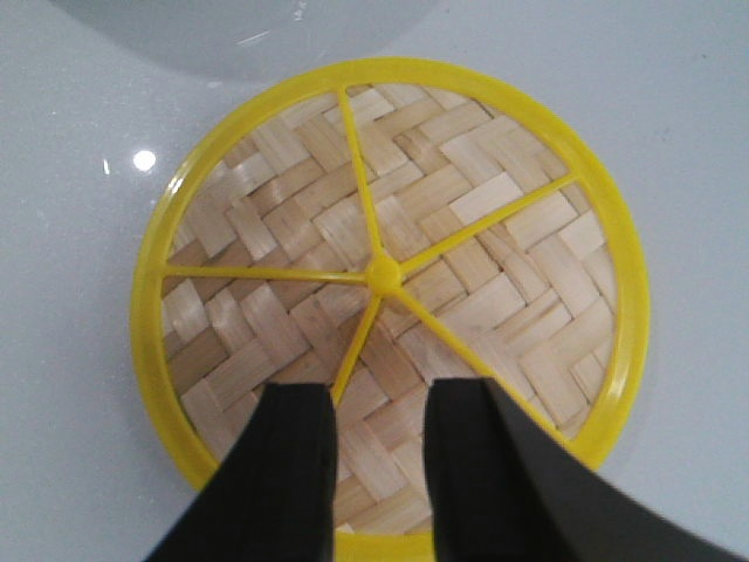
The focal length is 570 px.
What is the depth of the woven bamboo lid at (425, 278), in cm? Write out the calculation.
Actual size ≈ 21.8 cm
Edges: (143, 390), (621, 202)
Size in the image = √((621 - 143)² + (390 - 202)²) = 514 px
Distance from the camera = focal length · actual size / size in the image = 570 · 21.8 / 514 = 24.2 cm
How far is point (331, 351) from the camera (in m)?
0.224
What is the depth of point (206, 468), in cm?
23.2
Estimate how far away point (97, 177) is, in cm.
28.2
